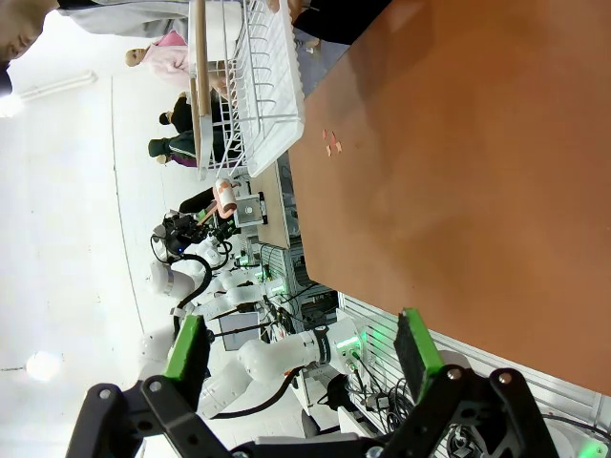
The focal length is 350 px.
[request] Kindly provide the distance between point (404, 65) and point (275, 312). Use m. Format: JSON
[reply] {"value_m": 2.245}
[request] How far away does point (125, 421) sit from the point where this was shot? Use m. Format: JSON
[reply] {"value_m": 0.092}
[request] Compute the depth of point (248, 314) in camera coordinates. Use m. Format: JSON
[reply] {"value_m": 3.001}
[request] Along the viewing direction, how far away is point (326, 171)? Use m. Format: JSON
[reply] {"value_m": 1.007}
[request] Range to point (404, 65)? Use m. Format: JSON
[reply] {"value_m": 0.552}
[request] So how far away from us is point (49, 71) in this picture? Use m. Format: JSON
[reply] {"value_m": 2.728}
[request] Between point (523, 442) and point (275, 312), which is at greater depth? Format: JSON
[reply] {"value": "point (275, 312)"}
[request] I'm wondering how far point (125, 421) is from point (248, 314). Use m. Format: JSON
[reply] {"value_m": 3.012}
